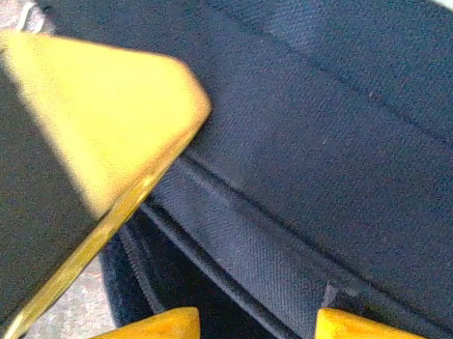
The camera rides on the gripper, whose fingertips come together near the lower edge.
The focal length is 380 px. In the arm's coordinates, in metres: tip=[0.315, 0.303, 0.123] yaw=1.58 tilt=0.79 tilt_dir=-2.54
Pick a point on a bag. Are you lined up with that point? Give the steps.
Bag: at (352, 149)
Where the gripper would land if lowered vertically: (273, 321)
Offset right in the picture: about 0.026 m
Offset up in the picture: about 0.041 m
Picture right, in the arm's axes = (cos(yaw), sin(yaw)) = (cos(1.58), sin(1.58)) = (-0.009, 1.000)
Picture up, in the arm's axes = (-sin(yaw), cos(yaw)) = (-1.000, -0.009)
Move = offset right * picture right + offset up * picture up = 0.026 * (-0.009, 1.000) + 0.041 * (-1.000, -0.009) = (-0.041, 0.026) m
Goal = tip + move = (0.315, 0.303) + (-0.041, 0.026) = (0.274, 0.329) m
Length of the move = sqrt((-0.041)^2 + 0.026^2) = 0.049 m
Lined up (within 0.02 m)? 0.049 >= 0.02, so no
